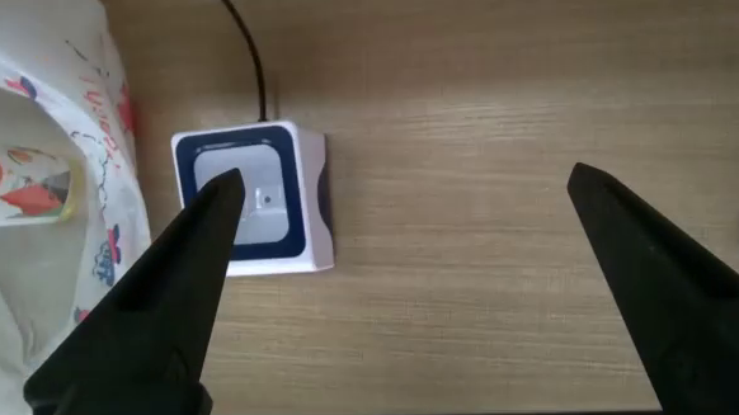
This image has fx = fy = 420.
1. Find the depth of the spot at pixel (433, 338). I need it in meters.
0.312 meters
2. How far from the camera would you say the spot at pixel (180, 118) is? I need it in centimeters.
34.8 centimeters
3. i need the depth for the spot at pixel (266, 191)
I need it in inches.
11.0 inches
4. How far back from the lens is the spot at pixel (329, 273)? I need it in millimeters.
325 millimeters
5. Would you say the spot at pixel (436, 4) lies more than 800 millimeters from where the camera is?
No
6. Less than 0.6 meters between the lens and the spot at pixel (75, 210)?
Yes
